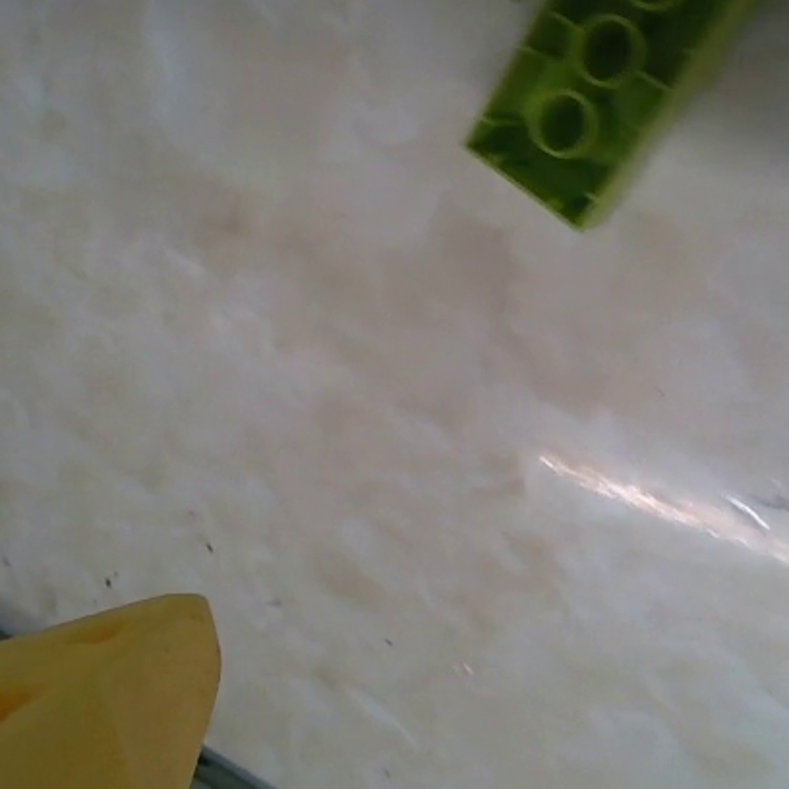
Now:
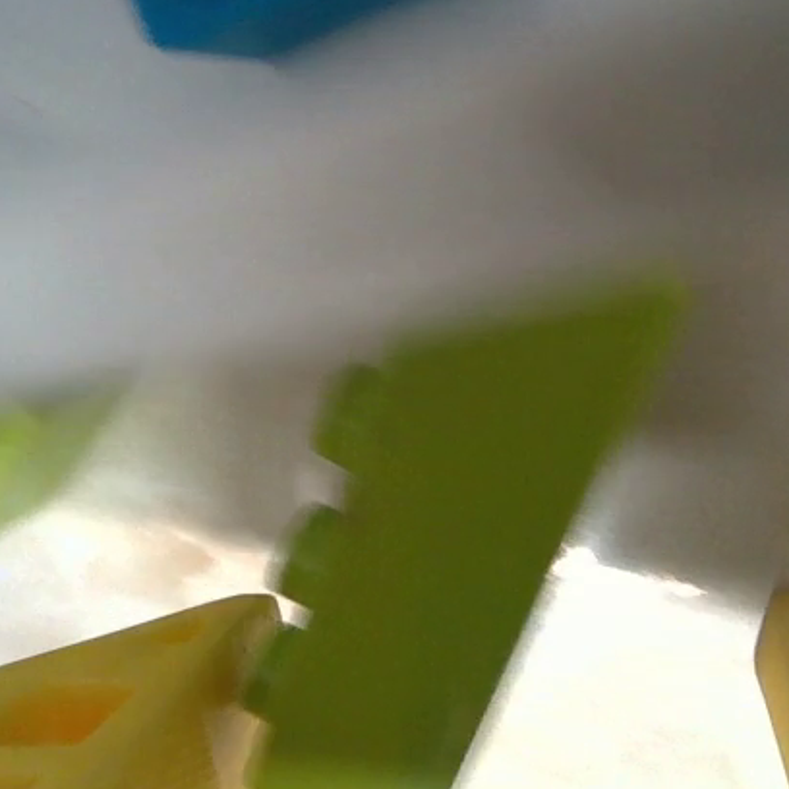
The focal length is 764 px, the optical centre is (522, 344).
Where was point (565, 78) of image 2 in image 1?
out of view
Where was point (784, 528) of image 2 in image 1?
out of view
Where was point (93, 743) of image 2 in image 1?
on the gripper
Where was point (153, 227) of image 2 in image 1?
out of view
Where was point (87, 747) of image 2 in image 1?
on the gripper
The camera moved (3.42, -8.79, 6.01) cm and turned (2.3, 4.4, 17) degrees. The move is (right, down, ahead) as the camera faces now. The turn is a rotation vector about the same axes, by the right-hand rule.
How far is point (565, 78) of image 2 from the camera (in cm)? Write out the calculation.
Same point in image 1: out of view, so can't triangulate
Depth ≈ 7.8 cm
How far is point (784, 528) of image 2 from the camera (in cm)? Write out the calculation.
Same point in image 1: out of view, so can't triangulate
Depth ≈ 8.8 cm
